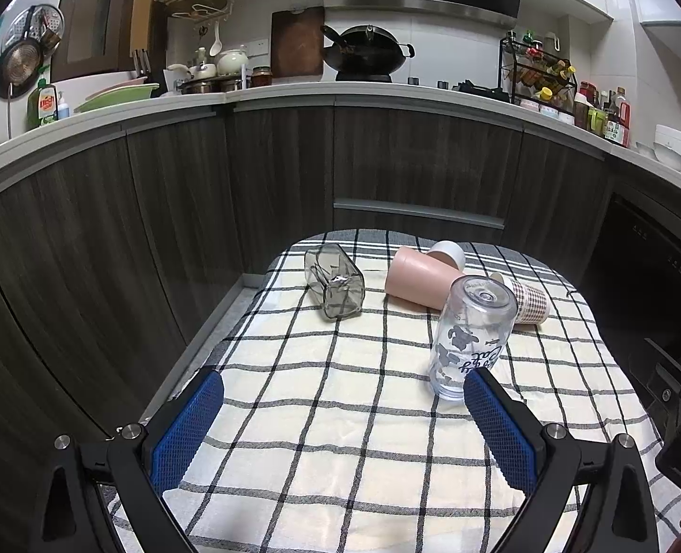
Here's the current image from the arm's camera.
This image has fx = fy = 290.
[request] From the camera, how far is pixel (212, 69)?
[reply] Approximately 107.7 centimeters.
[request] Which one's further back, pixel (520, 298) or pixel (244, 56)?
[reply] Pixel (244, 56).
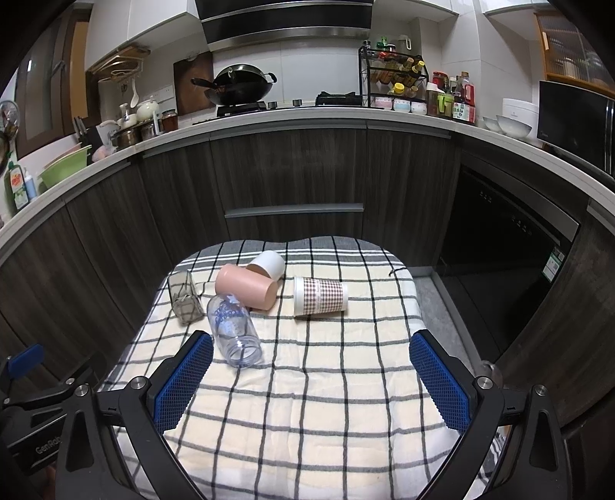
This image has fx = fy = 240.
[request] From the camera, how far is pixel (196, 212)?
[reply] Approximately 95.4 centimeters.
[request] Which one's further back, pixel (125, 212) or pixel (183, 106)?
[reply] Pixel (183, 106).
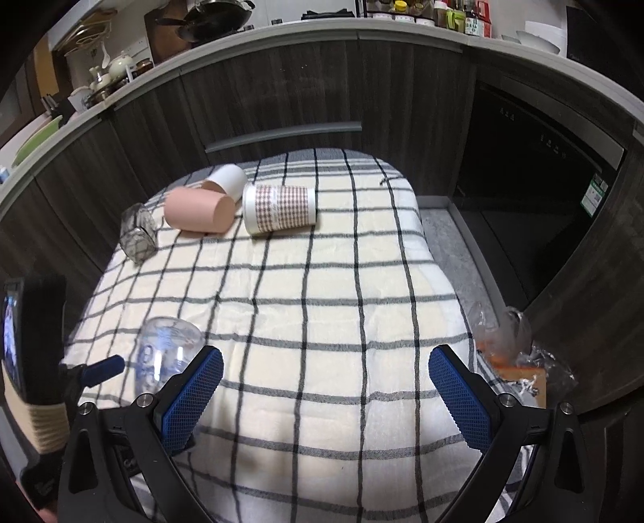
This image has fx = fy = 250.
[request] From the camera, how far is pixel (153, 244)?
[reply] Approximately 34.3 centimeters.
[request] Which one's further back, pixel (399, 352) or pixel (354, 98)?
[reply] Pixel (354, 98).
